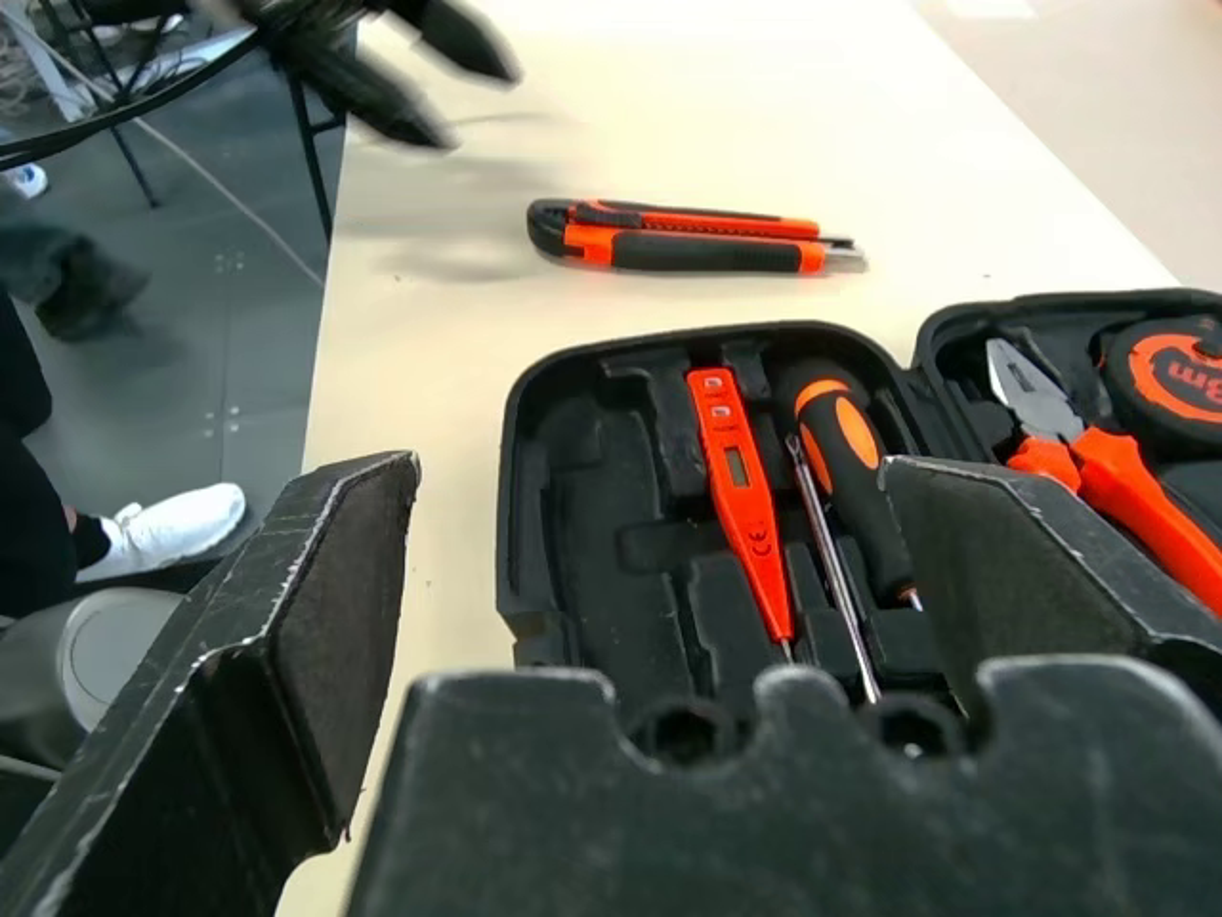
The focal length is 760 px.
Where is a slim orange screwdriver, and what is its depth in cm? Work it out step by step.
Position in the image: (736, 486)
Edge pixels: (716, 512), (771, 498)
Apparent span = √((771 − 716)² + (512 − 498)²) = 57 px
Physical span ≈ 1.8 cm
Distance = focal length × physical span / apparent span = 760 × 1.8 / 57 = 24.0 cm
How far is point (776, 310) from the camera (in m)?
0.330
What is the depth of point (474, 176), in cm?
40.4
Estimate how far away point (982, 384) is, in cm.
27.5
